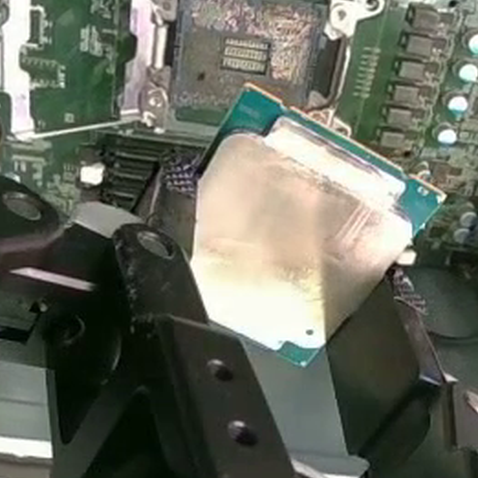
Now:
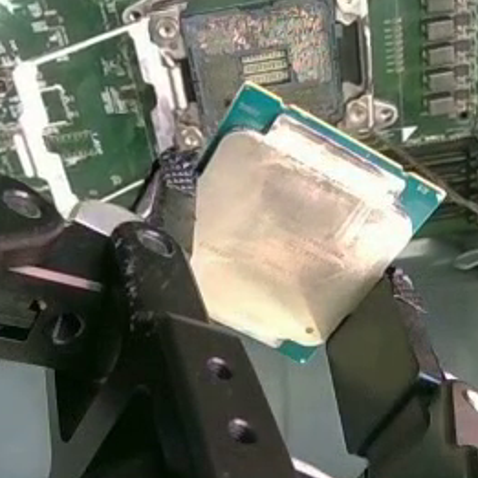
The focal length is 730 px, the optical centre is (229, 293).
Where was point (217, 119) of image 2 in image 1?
[185, 89]
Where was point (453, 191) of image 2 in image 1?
hidden
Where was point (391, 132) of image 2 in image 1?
hidden
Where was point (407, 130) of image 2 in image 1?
hidden
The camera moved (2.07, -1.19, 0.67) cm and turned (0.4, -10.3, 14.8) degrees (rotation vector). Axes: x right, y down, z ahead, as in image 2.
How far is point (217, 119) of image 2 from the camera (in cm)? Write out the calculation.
Same point in image 1: (185, 89)
Lens distortion: small
Corrected for the turn = (185, 89) rotated by (-0.4, 10.3, -14.8) degrees = (265, 96)
Disparity in x = 265 - 217 = 48 px
Pixels from centre = 265 - 229 = 36 px
Depth = (focal length * move right - pixels from centre * move ahead) / disparity = (730 * 2.07 - 36 * 0.67) / 48 = (1511.1 - 24.12) / 48 = 1486.98 / 48 = 31.0 cm
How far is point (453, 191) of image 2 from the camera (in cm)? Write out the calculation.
Same point in image 1: hidden, so can't triangulate
Estimated depth ~ 31.9 cm
